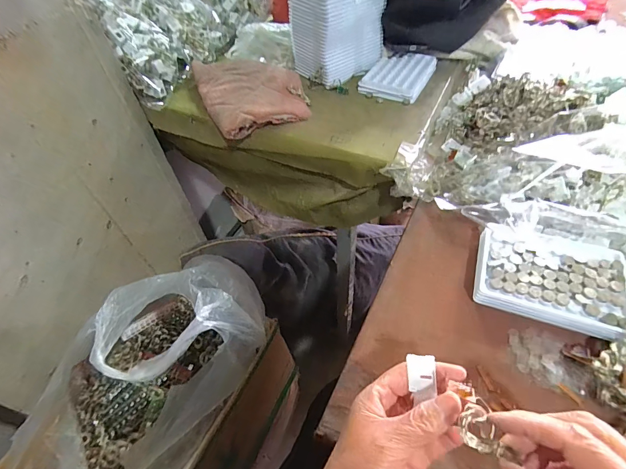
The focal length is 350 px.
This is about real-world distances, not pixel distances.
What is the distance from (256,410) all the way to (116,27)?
660 millimetres

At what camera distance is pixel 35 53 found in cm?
42.7

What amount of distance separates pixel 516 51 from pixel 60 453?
102.7 cm

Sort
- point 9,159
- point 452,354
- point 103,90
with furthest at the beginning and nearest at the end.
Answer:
point 103,90 → point 9,159 → point 452,354

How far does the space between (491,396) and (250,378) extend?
1.261 feet

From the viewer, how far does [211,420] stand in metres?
0.535

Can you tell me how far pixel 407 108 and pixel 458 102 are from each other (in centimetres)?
9.0

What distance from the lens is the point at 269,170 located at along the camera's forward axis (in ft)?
1.873

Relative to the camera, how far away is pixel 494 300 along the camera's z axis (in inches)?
13.55

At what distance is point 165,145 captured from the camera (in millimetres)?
668

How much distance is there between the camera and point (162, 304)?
68.4 centimetres

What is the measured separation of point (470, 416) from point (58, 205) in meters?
0.554

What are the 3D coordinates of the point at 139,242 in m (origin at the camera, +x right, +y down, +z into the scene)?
(-0.317, 0.014, 0.640)

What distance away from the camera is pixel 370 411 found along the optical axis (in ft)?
0.810

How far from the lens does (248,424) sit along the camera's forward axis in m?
0.582

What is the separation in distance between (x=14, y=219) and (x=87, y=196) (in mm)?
100

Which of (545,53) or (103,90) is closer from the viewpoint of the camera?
(103,90)

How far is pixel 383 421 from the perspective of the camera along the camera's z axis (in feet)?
0.774

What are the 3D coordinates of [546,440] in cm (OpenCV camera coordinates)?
(12.3, 10.9, 18.5)

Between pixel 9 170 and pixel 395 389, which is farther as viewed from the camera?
pixel 9 170

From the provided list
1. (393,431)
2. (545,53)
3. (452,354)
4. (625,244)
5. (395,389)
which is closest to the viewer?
(393,431)

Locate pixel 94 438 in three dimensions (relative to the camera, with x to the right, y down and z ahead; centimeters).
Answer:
(-34.4, 32.3, 55.0)

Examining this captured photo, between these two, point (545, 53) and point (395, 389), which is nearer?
point (395, 389)
